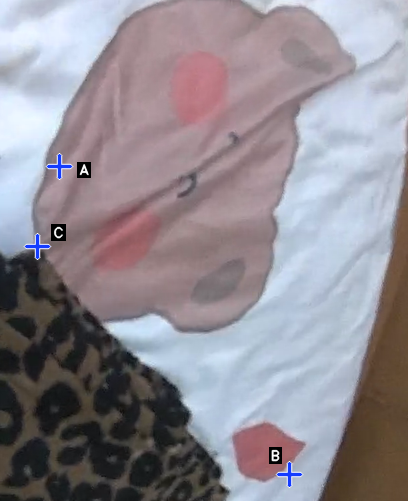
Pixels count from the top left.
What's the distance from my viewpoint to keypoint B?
374 mm
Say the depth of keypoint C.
202 mm
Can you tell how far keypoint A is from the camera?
201 mm
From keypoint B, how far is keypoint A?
312 mm
